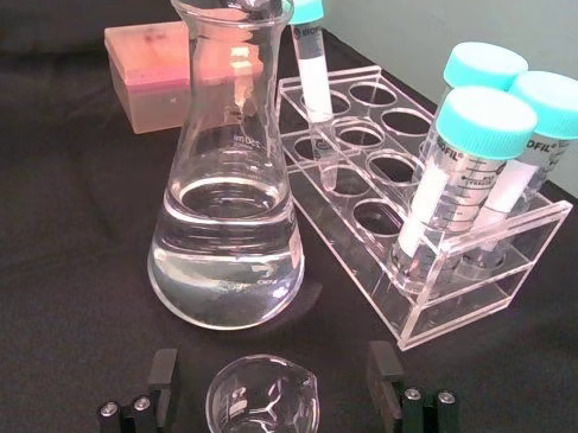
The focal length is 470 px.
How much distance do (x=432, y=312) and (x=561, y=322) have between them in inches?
3.09

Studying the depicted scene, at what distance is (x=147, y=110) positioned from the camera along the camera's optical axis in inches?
13.60

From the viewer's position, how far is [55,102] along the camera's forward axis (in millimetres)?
373

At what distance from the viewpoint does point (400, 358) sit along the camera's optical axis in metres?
0.24

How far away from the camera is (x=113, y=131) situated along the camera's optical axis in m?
0.35

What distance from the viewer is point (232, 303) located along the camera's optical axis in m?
0.22

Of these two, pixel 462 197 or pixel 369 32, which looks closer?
pixel 462 197

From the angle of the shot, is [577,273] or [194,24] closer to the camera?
[194,24]

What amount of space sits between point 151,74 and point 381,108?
0.17 m

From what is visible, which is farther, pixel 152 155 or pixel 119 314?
pixel 152 155

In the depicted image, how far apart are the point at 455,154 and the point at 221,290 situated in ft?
0.38

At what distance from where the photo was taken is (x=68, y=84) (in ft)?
1.30

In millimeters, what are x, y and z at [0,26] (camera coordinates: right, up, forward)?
(-308, 203, 468)

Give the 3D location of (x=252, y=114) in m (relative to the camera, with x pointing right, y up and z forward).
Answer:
(-0.015, 0.040, 0.182)

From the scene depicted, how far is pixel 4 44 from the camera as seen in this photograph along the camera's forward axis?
1.444ft

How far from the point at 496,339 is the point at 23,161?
0.32 metres

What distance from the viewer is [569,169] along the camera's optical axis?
0.64m
